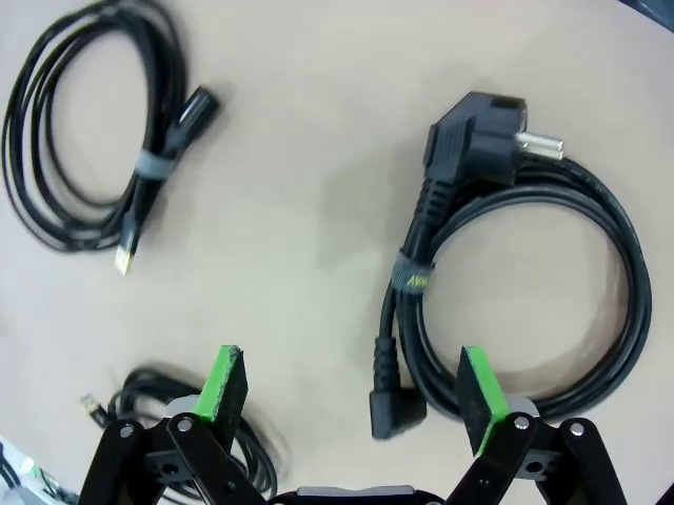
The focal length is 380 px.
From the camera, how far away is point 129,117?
18.9 centimetres

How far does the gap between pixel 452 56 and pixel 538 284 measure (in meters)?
0.12

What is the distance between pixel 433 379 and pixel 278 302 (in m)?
0.09

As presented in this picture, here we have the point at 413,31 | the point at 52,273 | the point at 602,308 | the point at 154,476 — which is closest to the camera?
the point at 154,476

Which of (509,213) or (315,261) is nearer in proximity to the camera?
(509,213)

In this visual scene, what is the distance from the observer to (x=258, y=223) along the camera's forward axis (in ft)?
0.64

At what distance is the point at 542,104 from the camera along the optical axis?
149mm

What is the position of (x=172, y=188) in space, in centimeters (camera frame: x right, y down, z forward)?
(-9.3, -4.1, 19.7)

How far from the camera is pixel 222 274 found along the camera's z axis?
207 millimetres

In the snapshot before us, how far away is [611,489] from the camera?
6.1 centimetres

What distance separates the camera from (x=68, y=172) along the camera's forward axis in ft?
0.68

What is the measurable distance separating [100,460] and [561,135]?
0.704ft

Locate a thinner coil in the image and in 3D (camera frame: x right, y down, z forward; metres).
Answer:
(156,169), at (-0.095, -0.048, 0.179)

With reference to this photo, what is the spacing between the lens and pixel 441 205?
0.15 meters

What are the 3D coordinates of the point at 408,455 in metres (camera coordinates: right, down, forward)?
(0.046, 0.126, 0.222)

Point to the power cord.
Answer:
[416,276]

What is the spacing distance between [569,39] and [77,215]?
310 mm

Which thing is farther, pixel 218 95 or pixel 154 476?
pixel 218 95

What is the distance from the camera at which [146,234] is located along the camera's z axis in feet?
0.69
